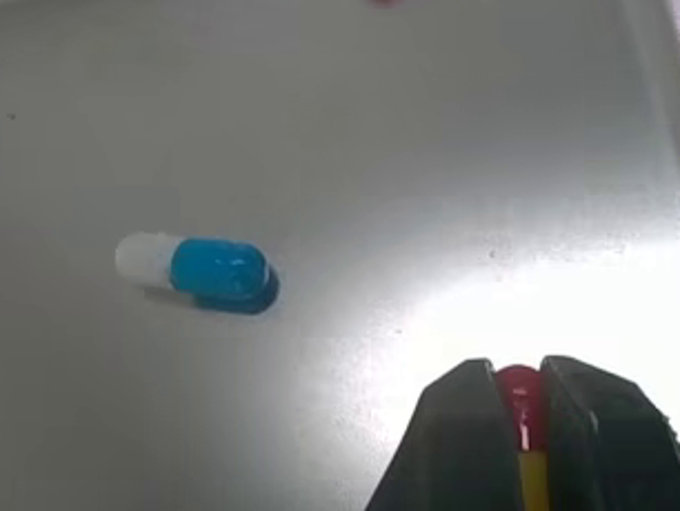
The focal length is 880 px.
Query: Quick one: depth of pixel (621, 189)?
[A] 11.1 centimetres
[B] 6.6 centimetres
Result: [A] 11.1 centimetres
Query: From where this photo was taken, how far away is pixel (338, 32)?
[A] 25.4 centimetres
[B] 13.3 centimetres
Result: [B] 13.3 centimetres
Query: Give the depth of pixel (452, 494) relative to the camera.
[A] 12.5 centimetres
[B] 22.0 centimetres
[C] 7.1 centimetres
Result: [C] 7.1 centimetres
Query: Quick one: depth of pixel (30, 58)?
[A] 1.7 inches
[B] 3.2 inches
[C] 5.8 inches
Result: [C] 5.8 inches
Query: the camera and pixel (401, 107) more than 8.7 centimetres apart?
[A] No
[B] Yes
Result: [B] Yes
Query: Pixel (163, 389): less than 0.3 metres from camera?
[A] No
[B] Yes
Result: [B] Yes
